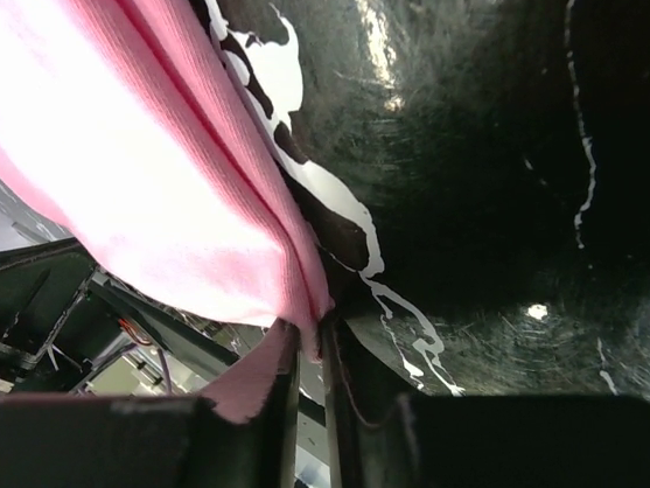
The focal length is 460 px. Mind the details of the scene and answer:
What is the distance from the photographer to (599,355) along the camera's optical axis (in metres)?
0.084

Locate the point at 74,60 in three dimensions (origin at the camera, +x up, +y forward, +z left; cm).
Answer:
(4.3, 10.5, 5.8)

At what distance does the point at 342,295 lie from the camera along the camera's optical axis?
0.135 meters

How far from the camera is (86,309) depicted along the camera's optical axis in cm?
51.0

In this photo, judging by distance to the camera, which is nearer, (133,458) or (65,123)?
(133,458)

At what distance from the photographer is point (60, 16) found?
0.092 m

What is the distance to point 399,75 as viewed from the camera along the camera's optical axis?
0.067m

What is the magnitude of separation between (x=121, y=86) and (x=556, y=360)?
0.353 ft

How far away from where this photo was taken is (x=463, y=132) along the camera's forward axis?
0.068 m

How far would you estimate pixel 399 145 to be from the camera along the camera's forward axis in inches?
3.04

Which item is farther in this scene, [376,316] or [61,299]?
[61,299]

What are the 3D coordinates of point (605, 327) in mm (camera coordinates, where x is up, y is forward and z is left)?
(-14, 78, -48)

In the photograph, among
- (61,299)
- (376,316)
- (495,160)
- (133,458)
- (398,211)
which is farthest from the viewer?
(61,299)

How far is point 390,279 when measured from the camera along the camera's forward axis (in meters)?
0.111

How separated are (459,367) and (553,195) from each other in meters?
0.069

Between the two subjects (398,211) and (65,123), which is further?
(65,123)

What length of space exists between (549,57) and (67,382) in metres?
0.575

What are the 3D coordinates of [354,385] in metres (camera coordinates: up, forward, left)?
(-0.026, 0.083, -0.005)

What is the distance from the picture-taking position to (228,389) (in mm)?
80

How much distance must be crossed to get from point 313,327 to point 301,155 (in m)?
0.055

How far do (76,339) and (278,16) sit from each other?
0.530 m

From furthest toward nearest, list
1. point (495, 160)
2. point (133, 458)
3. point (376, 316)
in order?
point (376, 316) → point (495, 160) → point (133, 458)

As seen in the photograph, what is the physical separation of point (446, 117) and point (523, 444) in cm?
4.9
